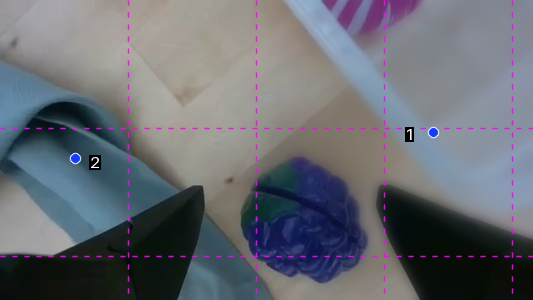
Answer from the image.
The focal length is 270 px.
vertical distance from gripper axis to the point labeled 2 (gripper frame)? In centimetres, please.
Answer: Up by 0.9 cm.
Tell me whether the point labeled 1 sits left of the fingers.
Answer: No.
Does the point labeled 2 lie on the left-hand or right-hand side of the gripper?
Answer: Left.
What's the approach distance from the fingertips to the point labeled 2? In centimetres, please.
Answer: Roughly 2.2 cm.
